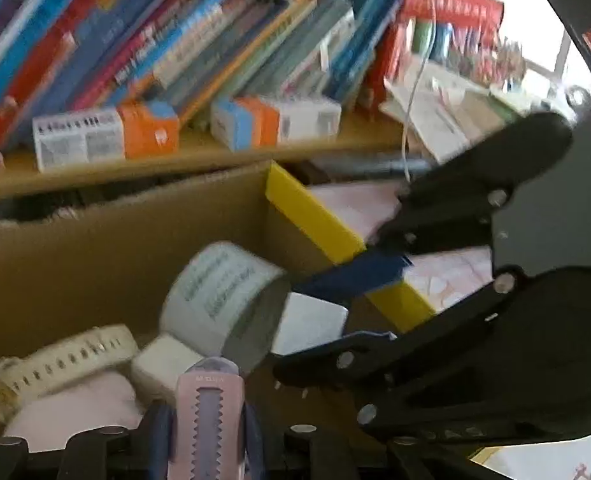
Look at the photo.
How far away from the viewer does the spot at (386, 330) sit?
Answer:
Somewhere near 238 mm.
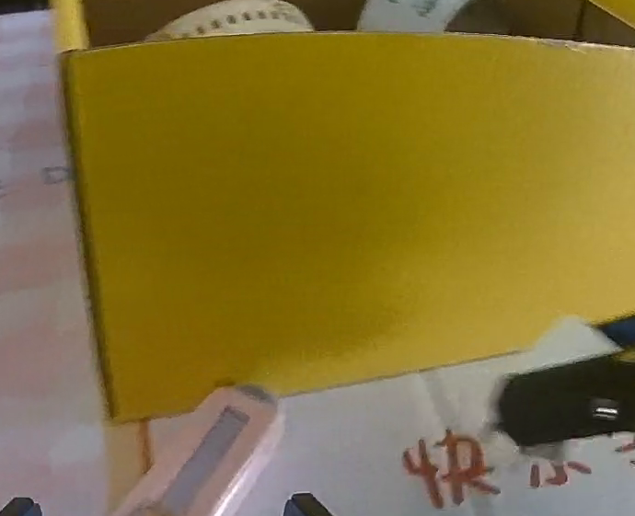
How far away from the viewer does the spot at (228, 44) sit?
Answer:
Somewhere near 134 mm.
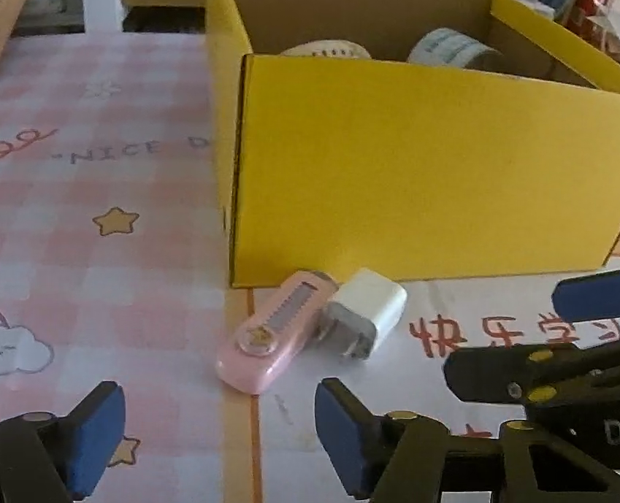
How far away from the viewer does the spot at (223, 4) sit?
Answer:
Somewhere near 262 mm.
